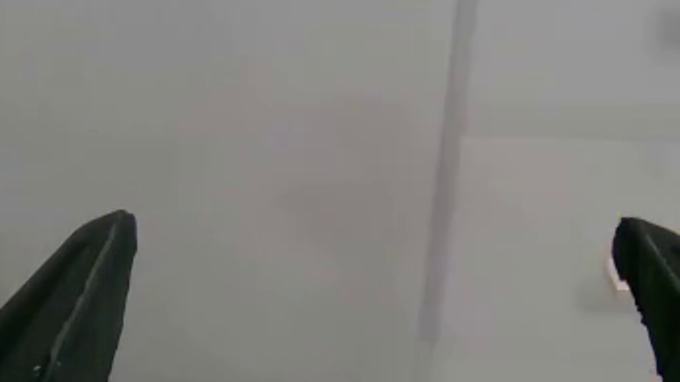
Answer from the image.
Query: If I'm looking through this camera, how far away is point (436, 65)?
Result: Approximately 0.408 m.
Query: If I'm looking through this camera, how far away is point (430, 335)?
Result: Approximately 0.542 m.
Query: If I'm looking through this camera, how far away is point (626, 73)?
Result: Approximately 0.403 m.
